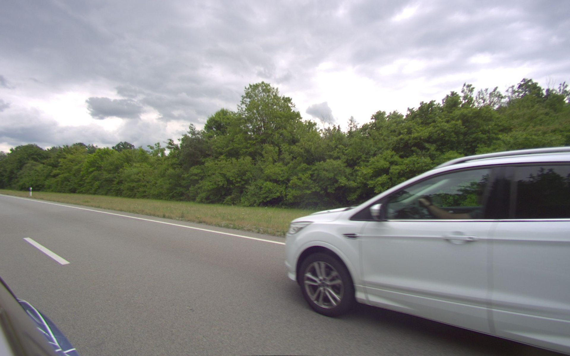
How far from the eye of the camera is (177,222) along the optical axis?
36.3 ft

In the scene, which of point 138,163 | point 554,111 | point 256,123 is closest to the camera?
point 554,111

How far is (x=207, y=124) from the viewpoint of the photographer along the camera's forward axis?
36.4 m

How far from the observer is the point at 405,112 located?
2066 centimetres

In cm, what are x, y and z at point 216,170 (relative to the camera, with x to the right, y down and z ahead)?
(-583, -56, 2706)

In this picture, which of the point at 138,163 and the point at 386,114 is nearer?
the point at 386,114

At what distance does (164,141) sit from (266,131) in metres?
16.6

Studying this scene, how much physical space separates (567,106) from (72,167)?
7394cm

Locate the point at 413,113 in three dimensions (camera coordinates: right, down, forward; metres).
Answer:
(9.37, -4.38, 20.89)

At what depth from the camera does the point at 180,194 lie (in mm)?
31881

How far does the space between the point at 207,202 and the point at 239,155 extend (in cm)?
754

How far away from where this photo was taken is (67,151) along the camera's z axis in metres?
72.7

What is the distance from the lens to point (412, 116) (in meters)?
18.5

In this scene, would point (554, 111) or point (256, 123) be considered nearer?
point (554, 111)

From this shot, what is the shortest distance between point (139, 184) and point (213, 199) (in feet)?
57.5

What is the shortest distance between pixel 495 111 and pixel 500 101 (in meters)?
6.18

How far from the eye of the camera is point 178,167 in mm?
36119

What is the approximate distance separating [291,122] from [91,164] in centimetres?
4534

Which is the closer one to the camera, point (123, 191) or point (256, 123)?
point (256, 123)

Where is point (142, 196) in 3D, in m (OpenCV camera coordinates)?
(-18.81, 2.53, 40.29)

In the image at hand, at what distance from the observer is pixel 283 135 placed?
93.2 feet

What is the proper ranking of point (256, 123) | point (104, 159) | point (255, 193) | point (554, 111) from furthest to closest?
point (104, 159) → point (256, 123) → point (255, 193) → point (554, 111)

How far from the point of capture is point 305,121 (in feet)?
90.0
